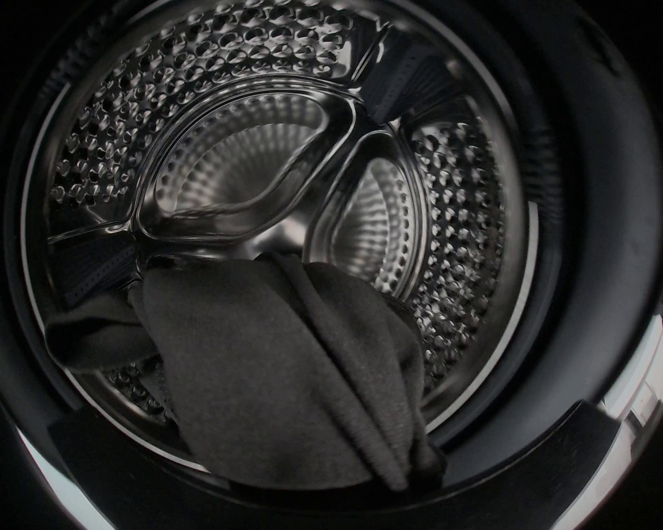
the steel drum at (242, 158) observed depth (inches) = 8.8
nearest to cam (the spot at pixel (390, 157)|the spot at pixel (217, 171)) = spot at pixel (217, 171)
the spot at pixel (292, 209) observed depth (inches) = 9.0
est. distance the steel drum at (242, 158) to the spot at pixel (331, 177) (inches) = 5.3
